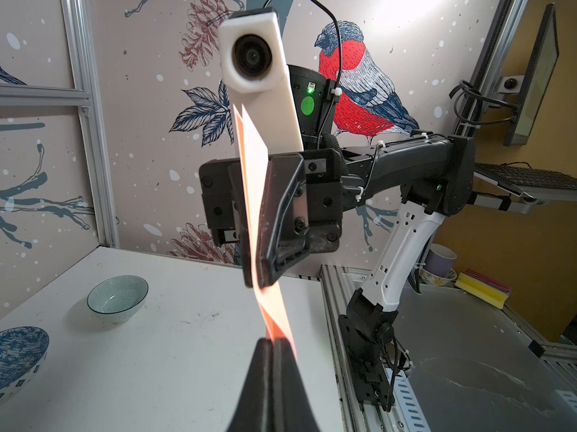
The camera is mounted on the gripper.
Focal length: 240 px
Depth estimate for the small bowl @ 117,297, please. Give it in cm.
54.9 cm
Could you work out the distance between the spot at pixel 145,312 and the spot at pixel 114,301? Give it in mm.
72 mm
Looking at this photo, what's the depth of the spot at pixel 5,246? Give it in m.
0.512 m
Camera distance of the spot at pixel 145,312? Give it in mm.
557 mm
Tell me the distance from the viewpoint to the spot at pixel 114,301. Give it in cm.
54.2 cm
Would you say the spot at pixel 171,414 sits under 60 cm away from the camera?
Yes
